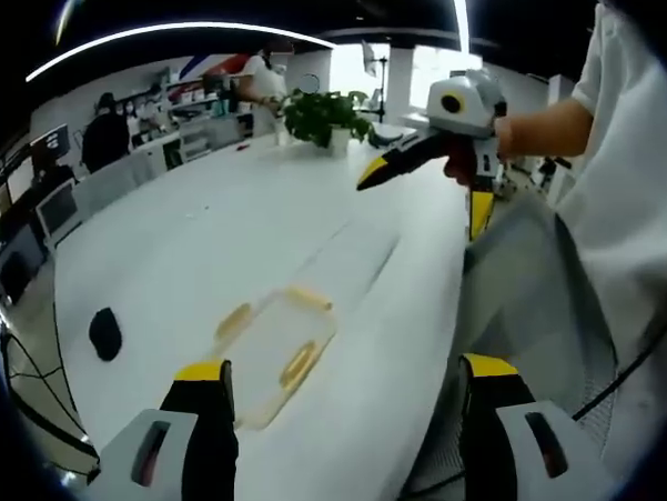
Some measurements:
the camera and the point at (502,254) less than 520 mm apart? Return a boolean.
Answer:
true
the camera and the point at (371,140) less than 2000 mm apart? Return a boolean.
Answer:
true
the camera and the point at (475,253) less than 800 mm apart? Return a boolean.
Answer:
true
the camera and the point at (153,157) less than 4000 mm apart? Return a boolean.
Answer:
true
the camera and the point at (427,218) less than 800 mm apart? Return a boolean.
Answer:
true
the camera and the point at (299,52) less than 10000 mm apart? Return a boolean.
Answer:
true
